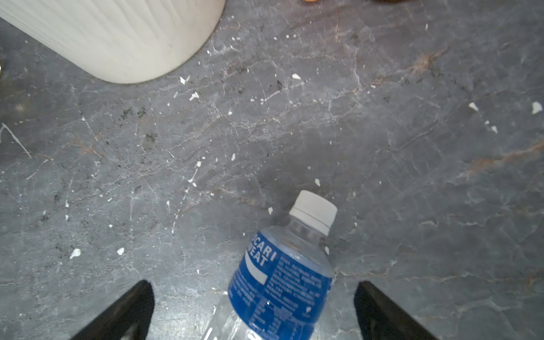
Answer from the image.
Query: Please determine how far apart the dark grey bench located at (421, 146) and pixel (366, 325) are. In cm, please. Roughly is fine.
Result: 17 cm
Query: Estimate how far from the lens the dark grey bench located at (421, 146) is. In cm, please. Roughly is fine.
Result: 20 cm
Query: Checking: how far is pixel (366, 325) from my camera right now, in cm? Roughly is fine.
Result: 9 cm
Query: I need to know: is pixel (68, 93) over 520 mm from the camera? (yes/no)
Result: No
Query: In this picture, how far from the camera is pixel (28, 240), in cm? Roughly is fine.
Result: 20 cm
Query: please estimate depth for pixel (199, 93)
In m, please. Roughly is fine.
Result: 0.22 m
